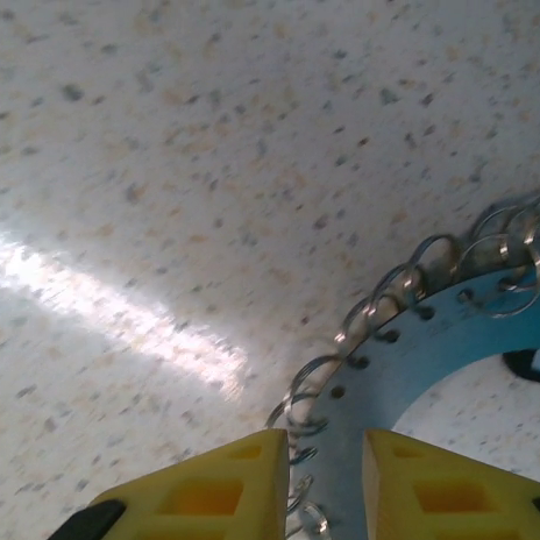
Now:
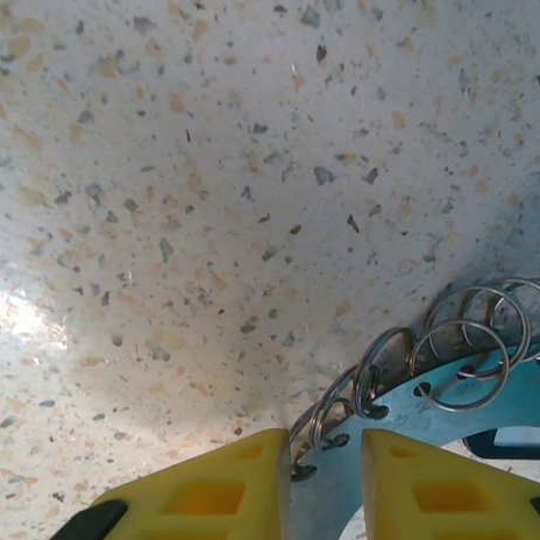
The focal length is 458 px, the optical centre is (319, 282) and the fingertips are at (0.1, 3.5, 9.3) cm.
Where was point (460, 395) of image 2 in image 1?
[501, 304]
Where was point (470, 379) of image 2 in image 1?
[510, 292]
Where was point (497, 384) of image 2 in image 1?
[534, 296]
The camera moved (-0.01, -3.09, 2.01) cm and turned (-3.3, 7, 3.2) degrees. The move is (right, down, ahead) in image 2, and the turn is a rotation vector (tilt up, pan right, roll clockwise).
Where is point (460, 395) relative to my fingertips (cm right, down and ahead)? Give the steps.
Match in image 1: (501, 304)
Lens distortion: small
With the camera's turn undone = (501, 304) rotated by (3.3, -7, -3.2) degrees = (439, 269)
Disparity in y = 269 − 395 = -126 px
Pixels from centre = 269 − 282 = -13 px
Depth = (focal length × move down − pixels from centre × move ahead) ÷ disparity = (458 × (-3.09) − (-13) × 2.01) ÷ (-126) = (-1415.22 − (-26.13)) ÷ (-126) = -1389.09 ÷ (-126) = 11.0 cm
Right of the camera = (x − centre x) × depth ÷ focal length = (460 − 319) × 11.0 ÷ 458 = 3.4 cm
Down from the camera = (y − centre y) × depth ÷ focal length = (395 − 282) × 11.0 ÷ 458 = 2.7 cm
From the fingertips = (right, down, depth) − fingertips = (3.4, 2.7, 11.0) − (0.1, 3.5, 9.3) = (3.3, -0.8, 1.7) cm
Between the fingers? no
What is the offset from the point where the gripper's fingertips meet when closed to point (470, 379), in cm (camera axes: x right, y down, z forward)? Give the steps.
Match in image 1: (510, 292)
Lens distortion: small
With the camera's turn undone = (510, 292) rotated by (3.3, -7, -3.2) degrees = (447, 257)
Disparity in y = 257 − 379 = -122 px
Pixels from centre = 257 − 282 = -25 px
Depth = (focal length × move down − pixels from centre × move ahead) ÷ disparity = (458 × (-3.09) − (-25) × 2.01) ÷ (-122) = (-1415.22 − (-50.25)) ÷ (-122) = -1364.97 ÷ (-122) = 11.2 cm
Right of the camera = (x − centre x) × depth ÷ focal length = (470 − 319) × 11.2 ÷ 458 = 3.7 cm
Down from the camera = (y − centre y) × depth ÷ focal length = (379 − 282) × 11.2 ÷ 458 = 2.4 cm
From the fingertips = (right, down, depth) − fingertips = (3.7, 2.4, 11.2) − (0.1, 3.5, 9.3) = (3.6, -1.1, 1.9) cm
Between the fingers? no
